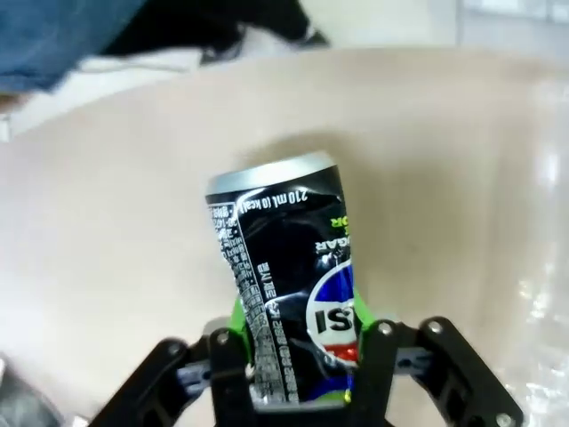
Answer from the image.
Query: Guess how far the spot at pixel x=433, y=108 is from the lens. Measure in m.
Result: 0.130 m.
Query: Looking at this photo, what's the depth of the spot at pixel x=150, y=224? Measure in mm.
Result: 186 mm.
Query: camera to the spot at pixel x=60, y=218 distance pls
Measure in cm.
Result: 20.8 cm.
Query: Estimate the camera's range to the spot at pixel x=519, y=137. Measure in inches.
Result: 4.8 in.
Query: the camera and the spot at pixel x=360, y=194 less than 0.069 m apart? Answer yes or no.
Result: No.
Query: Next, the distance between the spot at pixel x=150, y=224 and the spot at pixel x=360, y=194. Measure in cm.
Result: 12.4 cm.
